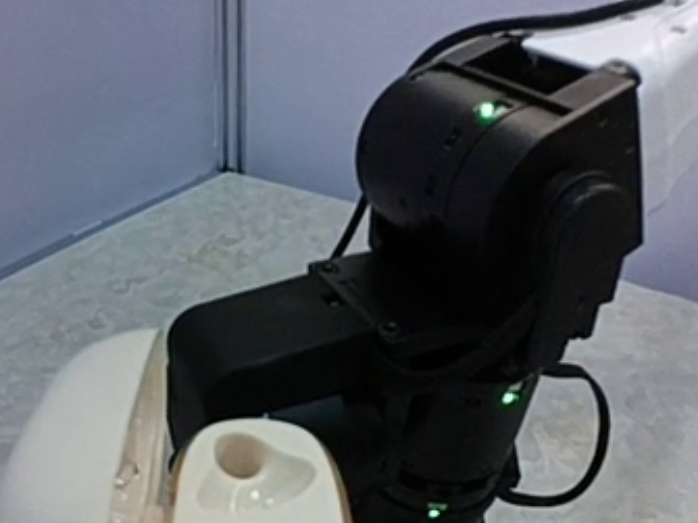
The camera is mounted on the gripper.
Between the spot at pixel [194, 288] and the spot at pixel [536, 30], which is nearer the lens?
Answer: The spot at pixel [536, 30]
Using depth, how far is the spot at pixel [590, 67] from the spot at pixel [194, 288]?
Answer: Approximately 51.8 centimeters
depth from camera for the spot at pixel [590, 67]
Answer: Approximately 20.0 centimeters
